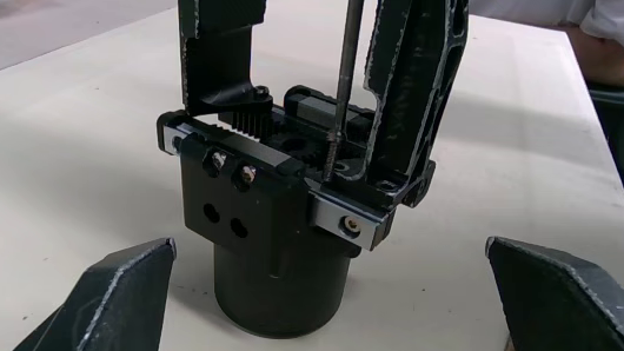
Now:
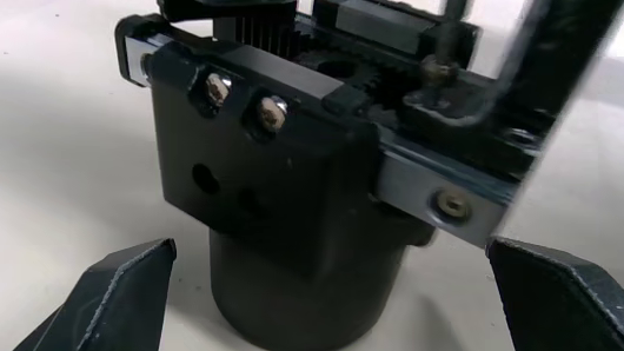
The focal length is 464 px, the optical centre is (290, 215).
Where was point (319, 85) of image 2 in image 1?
[276, 158]
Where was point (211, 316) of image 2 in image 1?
[213, 310]
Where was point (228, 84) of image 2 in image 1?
[224, 158]
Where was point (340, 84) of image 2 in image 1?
[288, 157]
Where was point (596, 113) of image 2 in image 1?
[527, 162]
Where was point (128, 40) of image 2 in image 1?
[165, 128]
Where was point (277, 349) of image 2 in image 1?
[260, 333]
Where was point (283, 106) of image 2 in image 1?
[254, 171]
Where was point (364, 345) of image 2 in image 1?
[323, 332]
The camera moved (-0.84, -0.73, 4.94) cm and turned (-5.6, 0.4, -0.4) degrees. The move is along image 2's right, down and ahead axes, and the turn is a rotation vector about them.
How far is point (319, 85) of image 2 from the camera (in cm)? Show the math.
In image 1: (276, 158)
Lens distortion: small
With the camera's turn undone = (276, 158) rotated by (5.6, -0.4, 0.4) degrees = (273, 111)
Parallax in x = 273 − 319 = -46 px
Pixels from centre = 273 − 290 = -17 px
Depth = (focal length × move right − pixels from centre × move ahead) / parallax = (464 × (-0.84) − (-17) × 4.94) / (-46) = (-389.76 − (-83.98)) / (-46) = -305.78 / (-46) = 6.6 cm
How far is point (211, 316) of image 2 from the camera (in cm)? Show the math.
In image 1: (213, 310)
Lens distortion: small
With the camera's turn undone = (213, 310) rotated by (5.6, -0.4, 0.4) degrees = (210, 263)
Parallax in y = 263 − 316 = -53 px
Pixels from centre = 263 − 215 = 48 px
Depth = (focal length × move down − pixels from centre × move ahead) / parallax = (464 × (-0.73) − 48 × 4.94) / (-53) = (-338.72 − 237.12) / (-53) = -575.84 / (-53) = 10.9 cm
